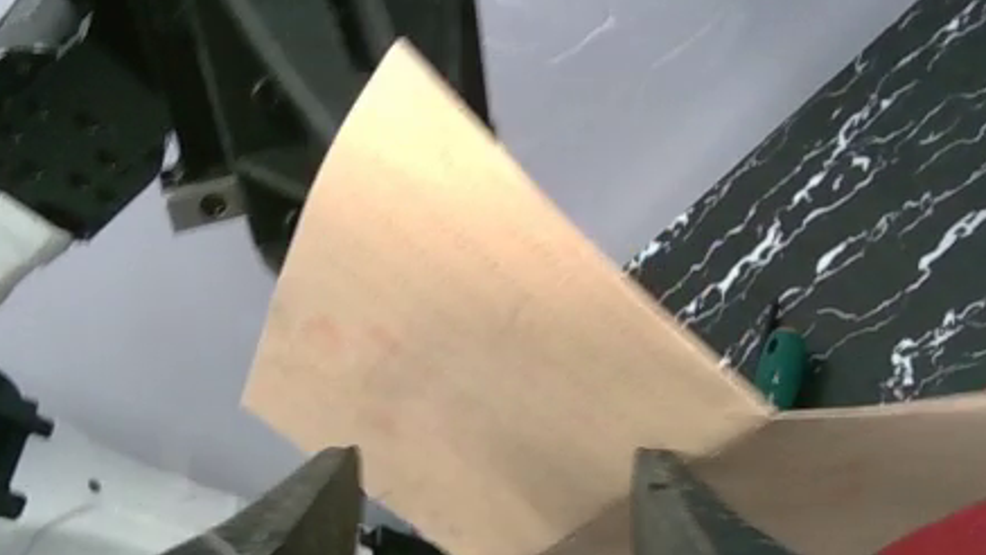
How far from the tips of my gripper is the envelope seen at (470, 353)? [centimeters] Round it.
2 centimeters
